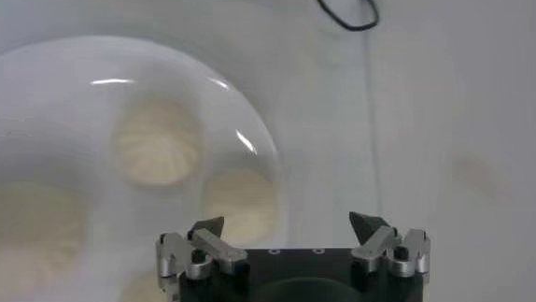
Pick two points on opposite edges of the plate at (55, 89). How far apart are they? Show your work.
True size: about 21.7 cm
Opposite edges: (130, 38), (130, 278)
Size in pixels = 278 - 38 = 240 px
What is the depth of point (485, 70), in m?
0.395
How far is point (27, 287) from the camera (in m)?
0.233
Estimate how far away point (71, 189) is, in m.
0.257
